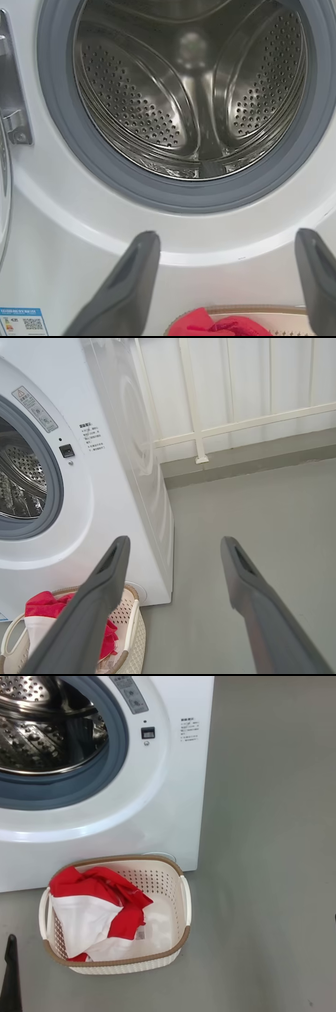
depth reading for pixel (55, 143) (mm): 455
depth of pixel (260, 270) (mm): 480
straight-line distance pixel (220, 188) to pixel (310, 147) (mm): 130
distant one of pixel (178, 232), pixel (58, 1): pixel (178, 232)
pixel (309, 173) camera distance (mm): 439
pixel (310, 147) distance from lens (mm): 428
range to pixel (220, 188) (mm): 459
